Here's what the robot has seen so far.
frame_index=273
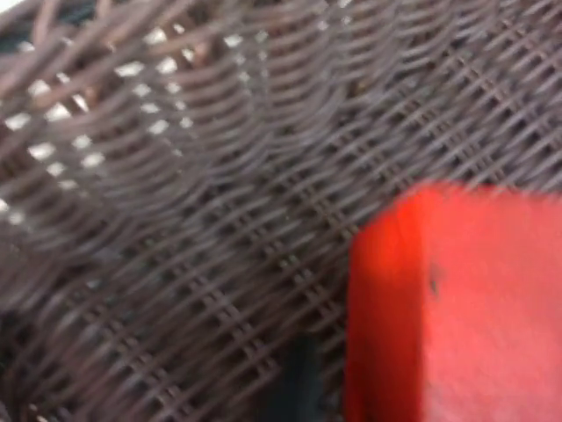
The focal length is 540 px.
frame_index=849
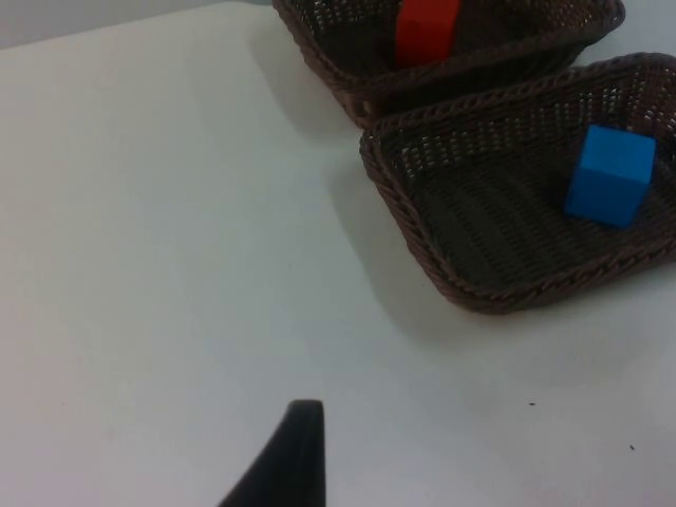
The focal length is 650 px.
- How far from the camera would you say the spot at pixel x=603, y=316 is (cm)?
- 46.4 cm
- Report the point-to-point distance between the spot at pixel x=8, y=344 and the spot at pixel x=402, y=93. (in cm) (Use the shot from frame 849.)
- 35.2 cm
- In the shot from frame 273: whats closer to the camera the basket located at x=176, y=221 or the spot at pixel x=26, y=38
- the spot at pixel x=26, y=38
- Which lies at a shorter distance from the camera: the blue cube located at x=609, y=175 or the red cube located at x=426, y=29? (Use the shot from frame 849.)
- the blue cube
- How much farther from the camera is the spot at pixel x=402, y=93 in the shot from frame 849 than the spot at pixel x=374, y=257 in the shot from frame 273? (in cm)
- 41.5 cm
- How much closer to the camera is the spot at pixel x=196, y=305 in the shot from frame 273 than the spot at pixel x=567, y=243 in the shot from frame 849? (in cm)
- 35.3 cm
